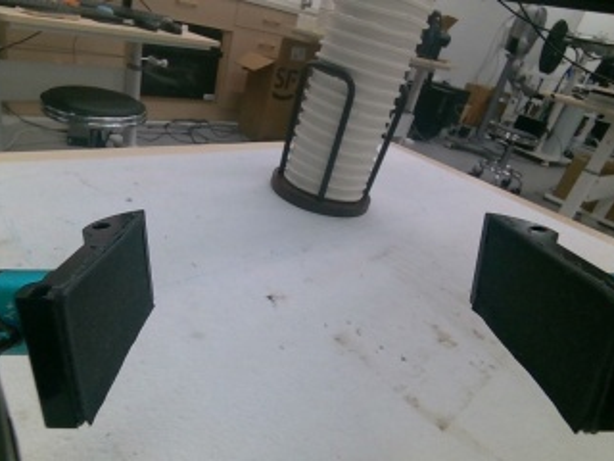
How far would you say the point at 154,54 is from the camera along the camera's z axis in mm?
2432

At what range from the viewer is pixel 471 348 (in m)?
0.280

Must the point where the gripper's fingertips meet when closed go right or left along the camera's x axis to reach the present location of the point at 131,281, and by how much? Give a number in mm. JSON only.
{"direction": "left", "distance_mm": 40}

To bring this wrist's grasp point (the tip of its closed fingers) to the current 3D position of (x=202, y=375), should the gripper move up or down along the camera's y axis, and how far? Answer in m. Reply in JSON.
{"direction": "down", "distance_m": 0.064}

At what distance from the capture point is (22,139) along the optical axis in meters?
1.812

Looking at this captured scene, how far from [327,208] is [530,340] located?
12.86 inches

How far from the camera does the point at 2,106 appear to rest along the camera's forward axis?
1926 mm

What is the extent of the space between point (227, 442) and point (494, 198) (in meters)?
0.547

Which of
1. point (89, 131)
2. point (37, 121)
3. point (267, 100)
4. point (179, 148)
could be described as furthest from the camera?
point (267, 100)

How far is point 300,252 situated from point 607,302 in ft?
0.891

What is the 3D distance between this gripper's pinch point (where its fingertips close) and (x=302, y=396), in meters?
0.120

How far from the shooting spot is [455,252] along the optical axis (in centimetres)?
41.1

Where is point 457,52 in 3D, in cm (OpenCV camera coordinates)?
(145.5, -172.6, 415.4)

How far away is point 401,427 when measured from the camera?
208 mm

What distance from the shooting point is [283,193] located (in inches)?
16.46

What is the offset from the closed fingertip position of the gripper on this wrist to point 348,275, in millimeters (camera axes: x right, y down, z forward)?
(30, 27, 208)

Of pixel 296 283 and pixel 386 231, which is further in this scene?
pixel 386 231

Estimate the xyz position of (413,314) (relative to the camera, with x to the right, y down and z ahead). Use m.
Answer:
(0.074, 0.059, 0.298)

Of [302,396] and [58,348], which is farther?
[302,396]

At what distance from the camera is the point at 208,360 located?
211 millimetres

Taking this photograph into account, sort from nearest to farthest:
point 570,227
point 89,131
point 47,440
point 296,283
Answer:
point 47,440
point 296,283
point 570,227
point 89,131

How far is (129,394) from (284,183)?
0.914 ft

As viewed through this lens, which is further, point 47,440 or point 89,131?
point 89,131

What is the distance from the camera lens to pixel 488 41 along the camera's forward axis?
427.5cm

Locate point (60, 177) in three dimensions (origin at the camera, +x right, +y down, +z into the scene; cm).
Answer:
(-21.1, -4.5, 34.0)

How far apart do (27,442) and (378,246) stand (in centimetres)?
29.2

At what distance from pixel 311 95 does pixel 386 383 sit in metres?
0.272
